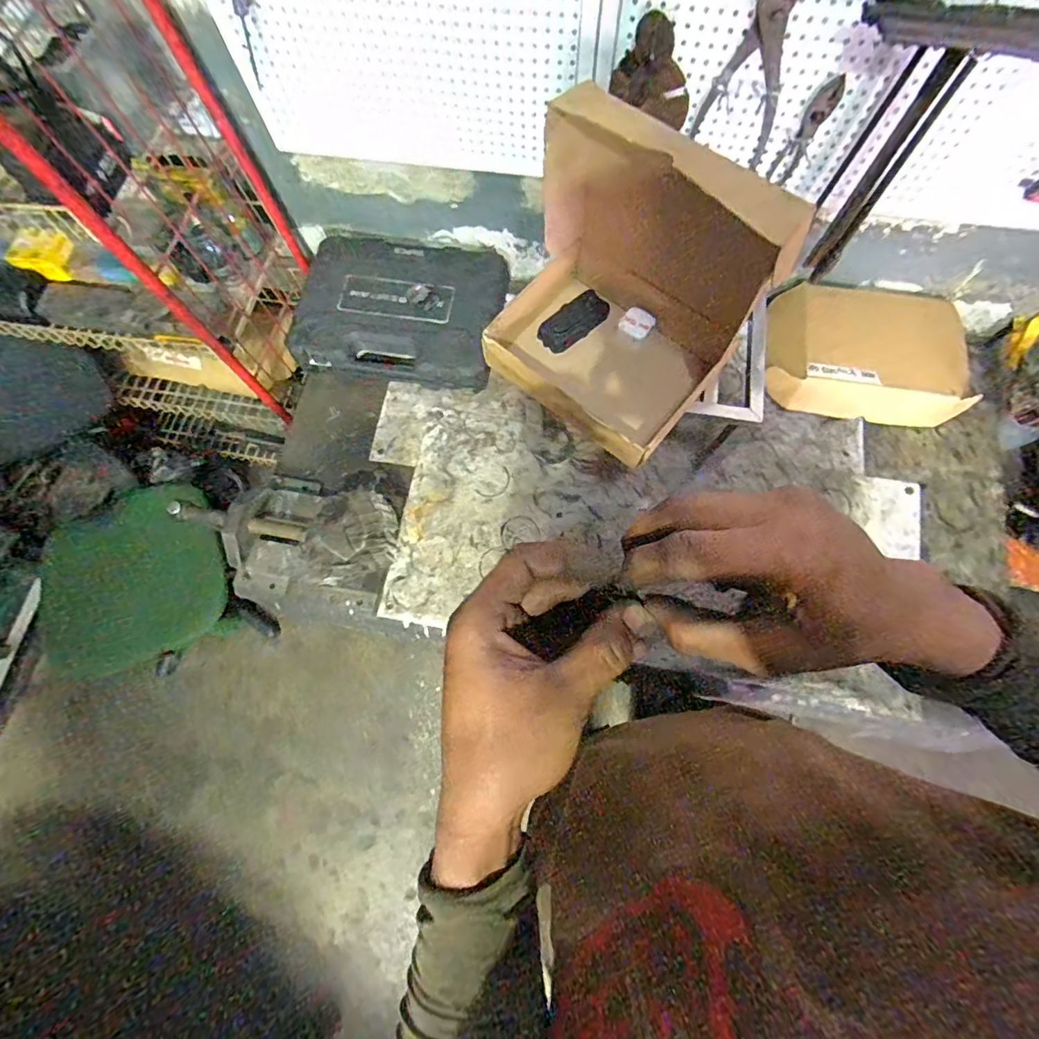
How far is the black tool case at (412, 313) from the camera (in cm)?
96.7
